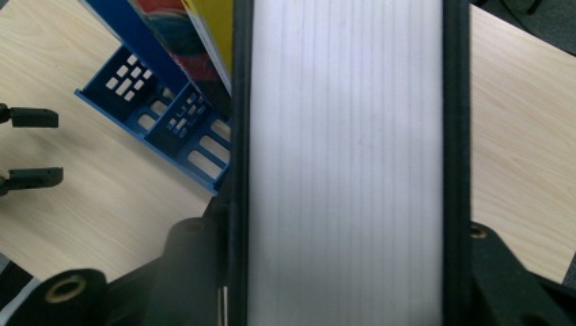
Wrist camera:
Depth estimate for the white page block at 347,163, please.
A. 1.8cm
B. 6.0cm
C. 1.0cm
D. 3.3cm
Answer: B.
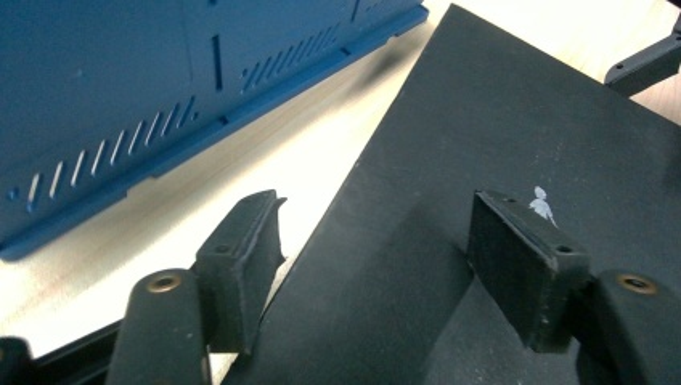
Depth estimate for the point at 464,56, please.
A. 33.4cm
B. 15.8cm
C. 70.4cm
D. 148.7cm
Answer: B.
